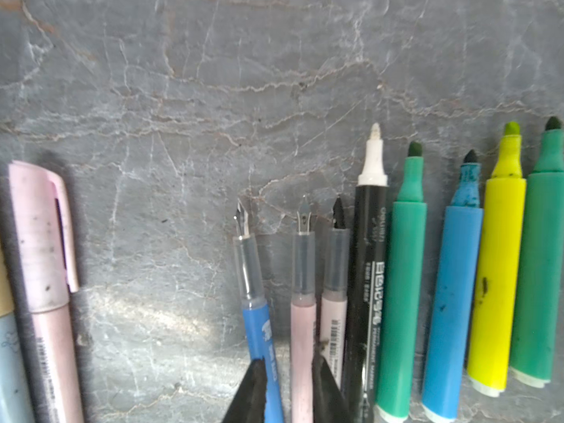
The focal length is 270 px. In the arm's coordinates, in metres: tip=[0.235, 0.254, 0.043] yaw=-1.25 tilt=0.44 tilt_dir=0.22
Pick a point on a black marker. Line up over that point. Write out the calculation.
Black marker: pixel (368, 234)
Where the gripper would land: (280, 330)
Gap right in the image: about 0.039 m
Gap up in the image: about 0.044 m
Image right, in the arm's axes = (cos(yaw), sin(yaw)) = (cos(-1.25), sin(-1.25)) = (0.315, -0.949)
Image up, in the arm's axes = (-sin(yaw), cos(yaw)) = (0.949, 0.315)
Move = gap right * image right + gap up * image up = 0.039 * (0.315, -0.949) + 0.044 * (0.949, 0.315) = (0.054, -0.023) m
Goal = tip + move = (0.235, 0.254) + (0.054, -0.023) = (0.289, 0.231) m
Distance to move = sqrt(0.054^2 + (-0.023)^2) = 0.059 m
Lined up before moving (within 0.02 m)? 0.059 >= 0.02, so no
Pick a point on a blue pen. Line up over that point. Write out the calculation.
Blue pen: pixel (463, 215)
Where the gripper would land: (280, 330)
Gap right in the image: about 0.082 m
Gap up in the image: about 0.052 m
Image right, in the arm's axes = (cos(yaw), sin(yaw)) = (cos(-1.25), sin(-1.25)) = (0.315, -0.949)
Image up, in the arm's axes = (-sin(yaw), cos(yaw)) = (0.949, 0.315)
Move = gap right * image right + gap up * image up = 0.082 * (0.315, -0.949) + 0.052 * (0.949, 0.315) = (0.075, -0.061) m
Goal = tip + move = (0.235, 0.254) + (0.075, -0.061) = (0.310, 0.193) m
Distance to move = sqrt(0.075^2 + (-0.061)^2) = 0.097 m
Lined up before moving (within 0.02 m)? 0.097 >= 0.02, so no
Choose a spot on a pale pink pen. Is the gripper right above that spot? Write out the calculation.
Pale pink pen: pixel (38, 190)
Where the gripper would land: (280, 330)
Gap right in the image: about -0.098 m
Gap up in the image: about 0.062 m
Image right, in the arm's axes = (cos(yaw), sin(yaw)) = (cos(-1.25), sin(-1.25)) = (0.315, -0.949)
Image up, in the arm's axes = (-sin(yaw), cos(yaw)) = (0.949, 0.315)
Move = gap right * image right + gap up * image up = -0.098 * (0.315, -0.949) + 0.062 * (0.949, 0.315) = (0.028, 0.113) m
Goal = tip + move = (0.235, 0.254) + (0.028, 0.113) = (0.263, 0.367) m
Distance to move = sqrt(0.028^2 + 0.113^2) = 0.116 m
Lined up (within 0.02 m)? 0.116 >= 0.02, so no
